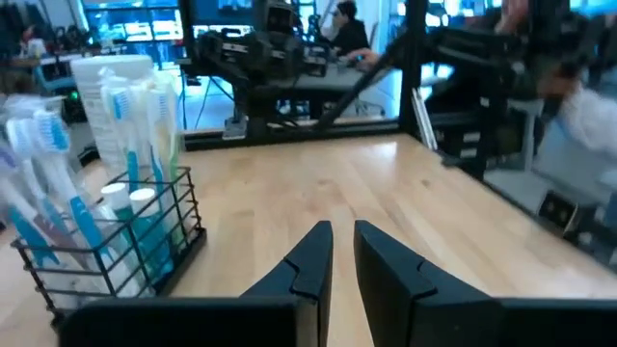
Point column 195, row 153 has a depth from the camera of six hundred seventy-nine millimetres.
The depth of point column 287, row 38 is five hundred fifteen millimetres.
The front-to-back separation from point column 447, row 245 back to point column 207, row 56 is one hundred fifty-seven millimetres.
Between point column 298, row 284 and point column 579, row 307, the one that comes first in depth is point column 579, row 307.
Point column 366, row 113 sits eight hundred sixty-four millimetres from the camera.
